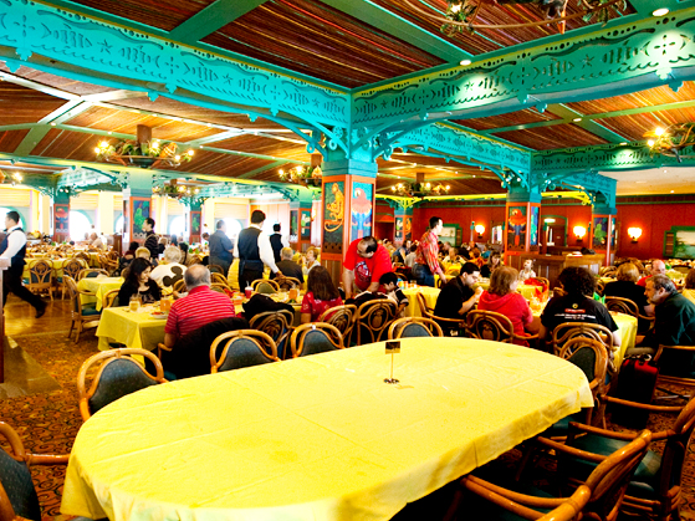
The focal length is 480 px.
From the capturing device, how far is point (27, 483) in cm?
164

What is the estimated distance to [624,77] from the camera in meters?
4.32

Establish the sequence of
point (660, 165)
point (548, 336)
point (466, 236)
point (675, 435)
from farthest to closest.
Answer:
1. point (466, 236)
2. point (660, 165)
3. point (548, 336)
4. point (675, 435)

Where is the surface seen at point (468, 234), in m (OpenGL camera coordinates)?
(5.77, 1.21, -22.86)

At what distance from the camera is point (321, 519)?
1300 mm

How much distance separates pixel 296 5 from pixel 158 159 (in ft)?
15.6

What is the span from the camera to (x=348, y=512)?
4.42 feet

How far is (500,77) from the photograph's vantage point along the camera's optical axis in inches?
206

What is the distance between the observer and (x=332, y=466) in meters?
1.49

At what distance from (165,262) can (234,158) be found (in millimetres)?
7455

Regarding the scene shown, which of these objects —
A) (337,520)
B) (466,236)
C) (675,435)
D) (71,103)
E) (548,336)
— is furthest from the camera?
(466,236)

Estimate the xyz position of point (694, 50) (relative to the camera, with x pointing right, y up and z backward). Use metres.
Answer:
(2.88, 1.74, -3.95)

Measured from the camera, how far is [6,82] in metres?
6.64

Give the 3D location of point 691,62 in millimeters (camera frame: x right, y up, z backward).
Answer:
(2878, 1645, -3969)

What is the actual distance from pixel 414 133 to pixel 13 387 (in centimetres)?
652

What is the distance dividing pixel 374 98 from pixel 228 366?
188 inches

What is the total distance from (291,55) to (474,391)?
445cm

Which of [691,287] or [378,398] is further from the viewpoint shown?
[691,287]

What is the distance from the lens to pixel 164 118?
857cm

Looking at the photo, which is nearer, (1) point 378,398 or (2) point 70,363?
(1) point 378,398

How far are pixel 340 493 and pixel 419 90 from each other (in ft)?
18.2

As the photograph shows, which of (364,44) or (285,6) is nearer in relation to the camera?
(285,6)

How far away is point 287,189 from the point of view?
1879 centimetres
